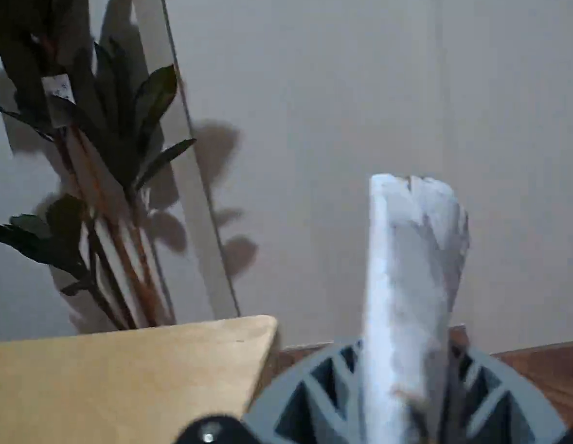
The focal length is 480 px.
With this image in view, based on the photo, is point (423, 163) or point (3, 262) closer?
point (423, 163)

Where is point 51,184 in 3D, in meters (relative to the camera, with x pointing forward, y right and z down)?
(1.495, -0.703, -0.108)

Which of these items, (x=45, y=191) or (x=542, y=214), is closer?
(x=542, y=214)

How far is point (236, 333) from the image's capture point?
1.291ft

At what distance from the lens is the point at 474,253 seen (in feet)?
4.33

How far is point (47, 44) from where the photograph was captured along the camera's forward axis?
1.19 meters

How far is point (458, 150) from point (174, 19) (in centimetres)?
93.6

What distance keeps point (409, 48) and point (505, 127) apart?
380mm

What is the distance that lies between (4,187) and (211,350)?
1.66 metres

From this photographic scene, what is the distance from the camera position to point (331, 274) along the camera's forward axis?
1634 millimetres

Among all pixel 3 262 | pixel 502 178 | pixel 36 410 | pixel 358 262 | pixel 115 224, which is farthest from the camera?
pixel 3 262

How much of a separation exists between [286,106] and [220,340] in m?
1.18

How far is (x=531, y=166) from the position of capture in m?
1.21

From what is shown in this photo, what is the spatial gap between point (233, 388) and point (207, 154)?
4.329 ft

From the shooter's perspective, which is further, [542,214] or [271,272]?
[271,272]

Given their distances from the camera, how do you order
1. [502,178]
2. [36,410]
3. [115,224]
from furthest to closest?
1. [115,224]
2. [502,178]
3. [36,410]

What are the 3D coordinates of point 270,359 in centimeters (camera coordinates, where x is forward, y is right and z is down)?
(36.1, -1.5, 10.3)

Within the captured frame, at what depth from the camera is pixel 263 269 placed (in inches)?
66.10

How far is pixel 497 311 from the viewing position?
4.484 ft

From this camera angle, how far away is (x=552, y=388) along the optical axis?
1.18 m

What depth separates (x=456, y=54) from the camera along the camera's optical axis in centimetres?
116.5

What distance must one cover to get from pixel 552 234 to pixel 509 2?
2.188ft

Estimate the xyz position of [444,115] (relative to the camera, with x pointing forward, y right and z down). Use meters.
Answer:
(1.297, 0.437, -0.307)
